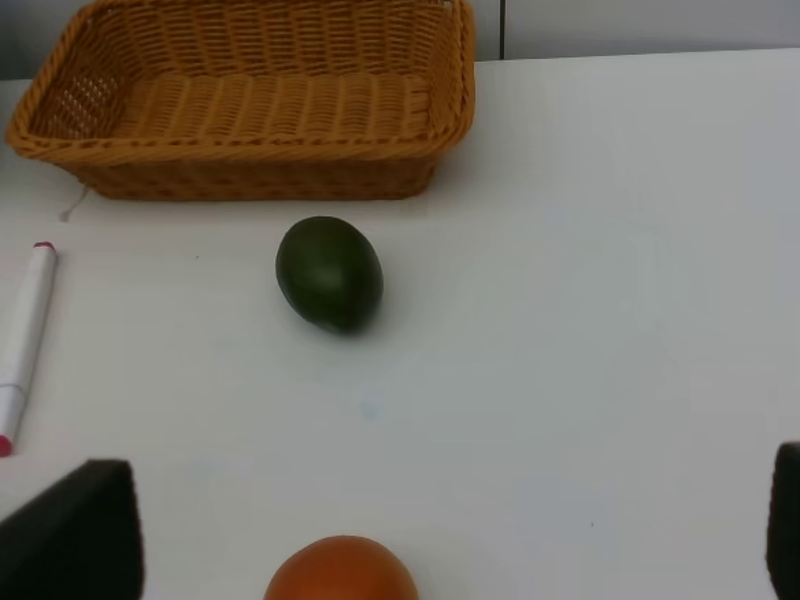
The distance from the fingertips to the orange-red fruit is 23.5 cm.
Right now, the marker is 44.2 cm from the gripper tips.
